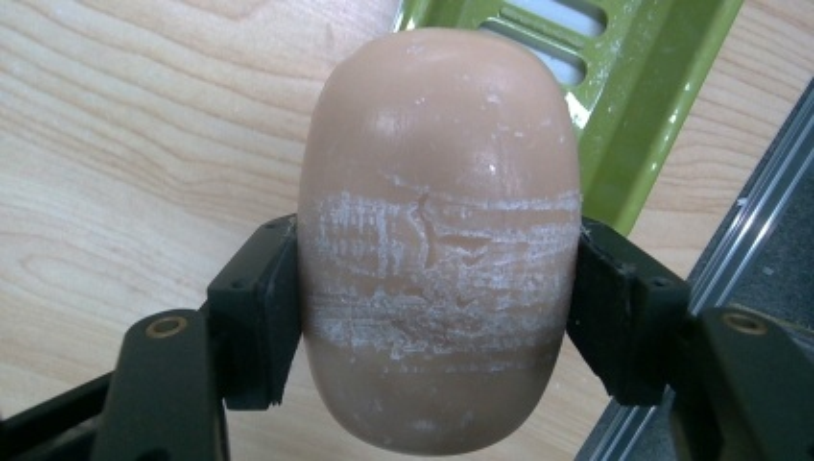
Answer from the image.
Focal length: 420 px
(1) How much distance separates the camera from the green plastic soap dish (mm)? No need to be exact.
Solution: That's 148 millimeters.
